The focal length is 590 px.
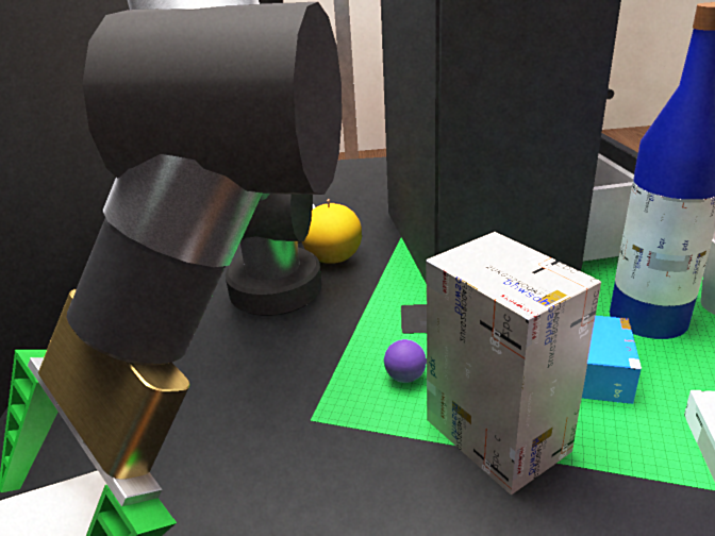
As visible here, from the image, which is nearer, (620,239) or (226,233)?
(226,233)

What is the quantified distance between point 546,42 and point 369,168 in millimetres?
531

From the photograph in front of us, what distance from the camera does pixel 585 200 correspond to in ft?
2.073

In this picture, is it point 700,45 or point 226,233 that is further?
point 700,45

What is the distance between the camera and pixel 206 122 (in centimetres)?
23.9

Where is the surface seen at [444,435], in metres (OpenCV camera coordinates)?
(0.072, 0.139, 0.491)

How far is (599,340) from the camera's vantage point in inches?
20.62

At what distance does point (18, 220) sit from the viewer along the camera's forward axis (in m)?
0.593

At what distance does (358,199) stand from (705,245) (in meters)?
0.515

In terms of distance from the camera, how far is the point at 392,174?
814mm

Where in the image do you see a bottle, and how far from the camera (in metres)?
(679, 188), 0.509 metres

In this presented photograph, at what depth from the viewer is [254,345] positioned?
618 millimetres

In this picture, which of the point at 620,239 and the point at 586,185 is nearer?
the point at 586,185

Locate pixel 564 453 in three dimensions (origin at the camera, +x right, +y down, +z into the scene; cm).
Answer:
(16.2, 14.5, 46.1)

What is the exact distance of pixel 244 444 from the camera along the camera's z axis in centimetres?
49.8

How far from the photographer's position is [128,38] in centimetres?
24.5

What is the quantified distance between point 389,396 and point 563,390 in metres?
0.169

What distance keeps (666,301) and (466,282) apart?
0.276m

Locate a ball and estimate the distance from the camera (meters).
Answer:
(404, 361), 0.529 meters

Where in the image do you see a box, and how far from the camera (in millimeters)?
[508,354], 386 millimeters
